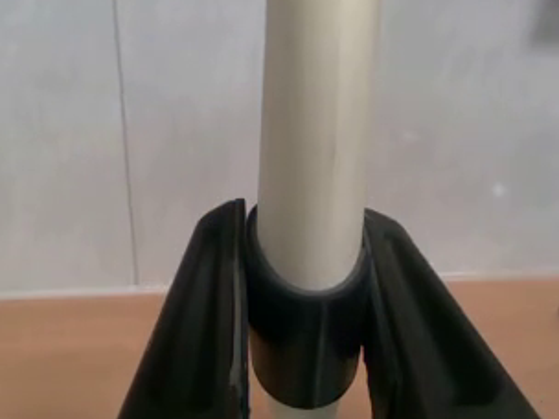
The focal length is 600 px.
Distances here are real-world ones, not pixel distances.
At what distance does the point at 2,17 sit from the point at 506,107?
0.542 metres

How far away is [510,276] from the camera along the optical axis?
31.87 inches

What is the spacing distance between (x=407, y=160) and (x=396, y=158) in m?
0.017

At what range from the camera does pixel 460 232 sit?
78.9cm

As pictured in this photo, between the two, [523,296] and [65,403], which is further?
[523,296]

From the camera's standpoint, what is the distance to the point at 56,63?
59.3 centimetres

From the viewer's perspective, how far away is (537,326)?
686 mm

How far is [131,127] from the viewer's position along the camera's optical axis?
2.098ft

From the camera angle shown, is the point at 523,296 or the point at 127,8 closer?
the point at 127,8

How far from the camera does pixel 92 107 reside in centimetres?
62.1

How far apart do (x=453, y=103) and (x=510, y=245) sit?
0.776 feet

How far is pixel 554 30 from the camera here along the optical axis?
0.654 metres

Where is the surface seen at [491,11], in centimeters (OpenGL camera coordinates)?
(21.7, 20.1, -63.5)

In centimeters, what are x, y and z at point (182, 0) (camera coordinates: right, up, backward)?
(-9.2, 19.9, -58.6)

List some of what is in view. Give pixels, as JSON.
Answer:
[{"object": "knife", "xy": [317, 120]}]

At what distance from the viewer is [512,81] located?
685 millimetres

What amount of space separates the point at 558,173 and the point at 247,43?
43.5cm
